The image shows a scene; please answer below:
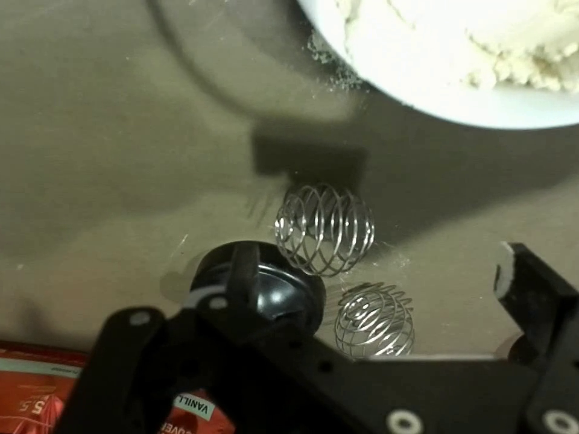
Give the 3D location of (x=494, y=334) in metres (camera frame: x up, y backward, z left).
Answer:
(-0.087, -0.323, -0.151)

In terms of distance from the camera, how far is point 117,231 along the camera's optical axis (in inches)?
12.11

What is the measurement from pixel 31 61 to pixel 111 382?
0.214 metres

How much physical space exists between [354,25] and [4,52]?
0.647ft

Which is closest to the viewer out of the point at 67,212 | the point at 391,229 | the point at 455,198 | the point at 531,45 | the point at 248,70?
the point at 531,45

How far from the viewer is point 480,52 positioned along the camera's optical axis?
156 millimetres

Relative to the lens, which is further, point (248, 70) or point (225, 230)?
point (225, 230)

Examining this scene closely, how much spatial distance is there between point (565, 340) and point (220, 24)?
0.624ft

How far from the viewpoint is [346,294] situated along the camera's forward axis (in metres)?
0.316

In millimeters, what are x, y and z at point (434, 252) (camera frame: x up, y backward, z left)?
(-23, -281, -93)

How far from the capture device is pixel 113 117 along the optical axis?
0.825 feet

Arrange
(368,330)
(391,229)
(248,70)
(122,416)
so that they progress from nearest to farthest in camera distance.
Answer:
(122,416) < (248,70) < (391,229) < (368,330)

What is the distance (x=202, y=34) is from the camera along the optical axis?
0.705ft

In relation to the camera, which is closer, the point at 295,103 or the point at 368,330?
the point at 295,103

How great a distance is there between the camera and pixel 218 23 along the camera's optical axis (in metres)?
0.211

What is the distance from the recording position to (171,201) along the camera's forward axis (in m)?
0.284

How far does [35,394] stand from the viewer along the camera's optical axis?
0.356 meters

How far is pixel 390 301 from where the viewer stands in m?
0.314

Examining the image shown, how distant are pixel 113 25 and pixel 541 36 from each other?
7.40 inches

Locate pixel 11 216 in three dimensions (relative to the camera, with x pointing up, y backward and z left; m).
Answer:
(0.000, -0.313, 0.194)

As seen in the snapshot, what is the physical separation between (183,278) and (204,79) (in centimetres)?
15.7

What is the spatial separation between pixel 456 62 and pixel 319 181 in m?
0.116

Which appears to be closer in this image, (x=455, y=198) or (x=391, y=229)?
(x=455, y=198)
